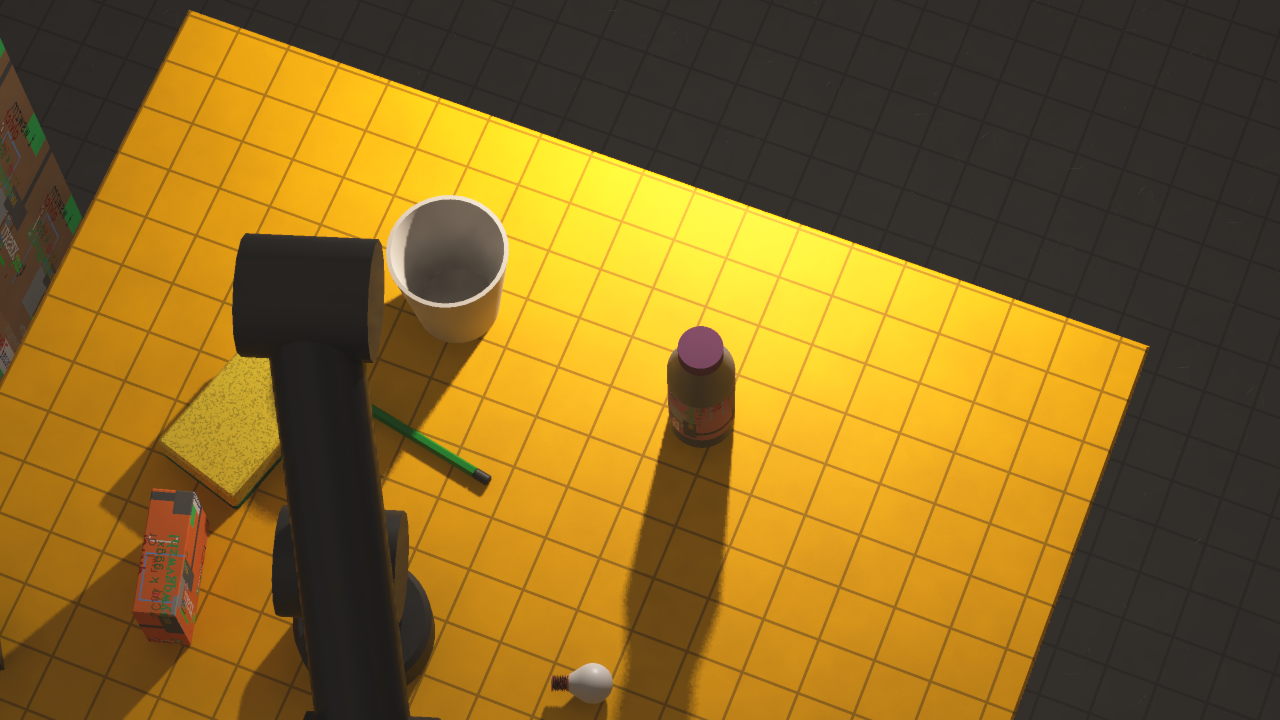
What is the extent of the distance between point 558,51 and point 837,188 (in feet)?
0.997

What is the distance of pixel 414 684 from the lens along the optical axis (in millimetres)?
2100

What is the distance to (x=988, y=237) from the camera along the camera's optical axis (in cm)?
294.5

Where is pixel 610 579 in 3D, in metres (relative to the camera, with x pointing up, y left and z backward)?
(-0.148, 0.020, -2.124)

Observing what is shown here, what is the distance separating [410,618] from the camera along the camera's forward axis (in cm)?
208.1

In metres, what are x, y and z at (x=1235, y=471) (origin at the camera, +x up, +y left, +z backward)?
(-0.101, -0.540, -2.852)

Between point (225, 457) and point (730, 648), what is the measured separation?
36.6cm

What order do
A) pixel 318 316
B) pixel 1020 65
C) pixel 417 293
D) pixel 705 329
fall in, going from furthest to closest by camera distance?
pixel 1020 65, pixel 417 293, pixel 705 329, pixel 318 316

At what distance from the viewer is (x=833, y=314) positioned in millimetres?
2192

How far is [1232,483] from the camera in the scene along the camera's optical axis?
284.8 cm

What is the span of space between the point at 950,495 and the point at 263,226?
521 mm

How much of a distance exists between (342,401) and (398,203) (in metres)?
0.482

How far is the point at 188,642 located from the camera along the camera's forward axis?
210.7 centimetres

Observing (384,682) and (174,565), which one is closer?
(384,682)

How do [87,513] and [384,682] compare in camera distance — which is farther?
[87,513]

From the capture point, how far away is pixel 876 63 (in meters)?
3.016

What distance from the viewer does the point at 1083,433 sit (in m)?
2.155
